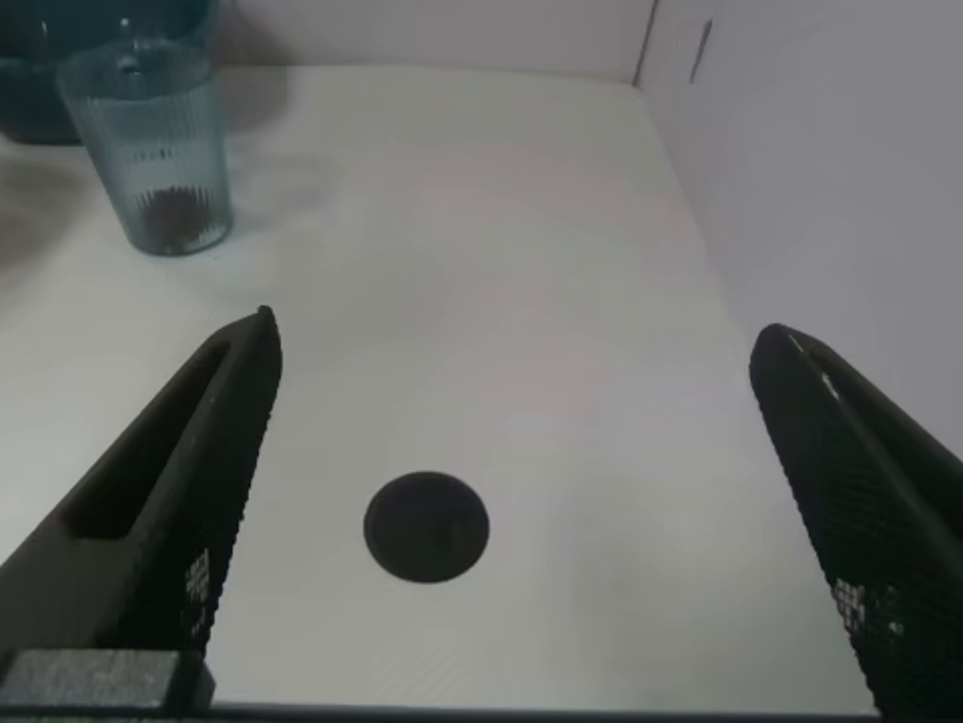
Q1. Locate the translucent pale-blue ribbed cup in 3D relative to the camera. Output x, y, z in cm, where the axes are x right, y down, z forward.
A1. (-18.7, -13.5, 35.0)

